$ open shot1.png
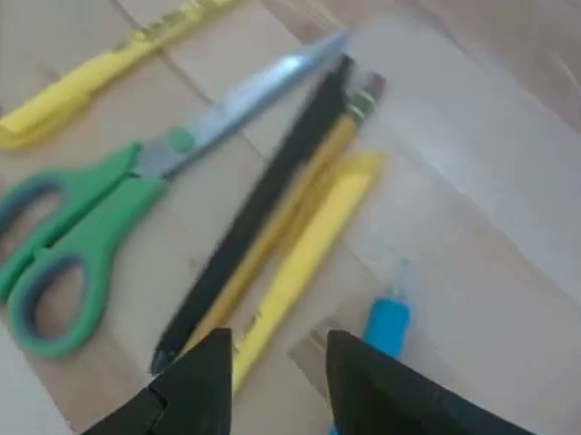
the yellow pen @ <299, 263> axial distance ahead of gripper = 6.9 cm
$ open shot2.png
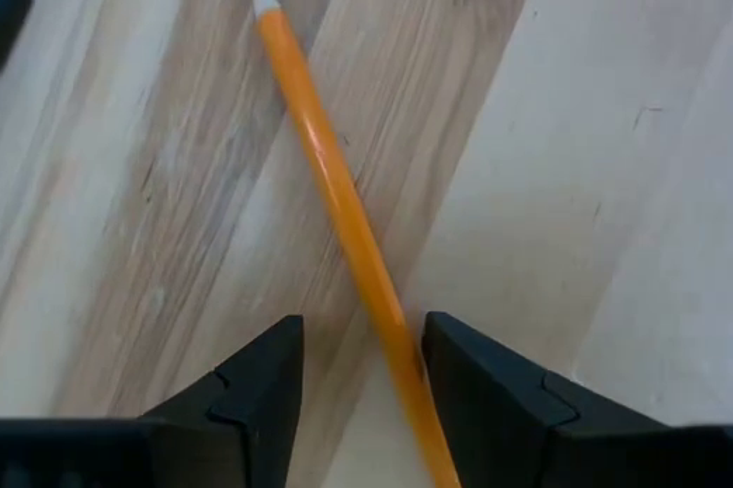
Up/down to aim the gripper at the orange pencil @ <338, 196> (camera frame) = Up
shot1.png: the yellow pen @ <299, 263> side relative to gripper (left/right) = Right
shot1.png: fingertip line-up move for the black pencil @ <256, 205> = 0.2 cm to the left; 1.2 cm up
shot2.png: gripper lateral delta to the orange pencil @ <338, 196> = 0.8 cm to the left
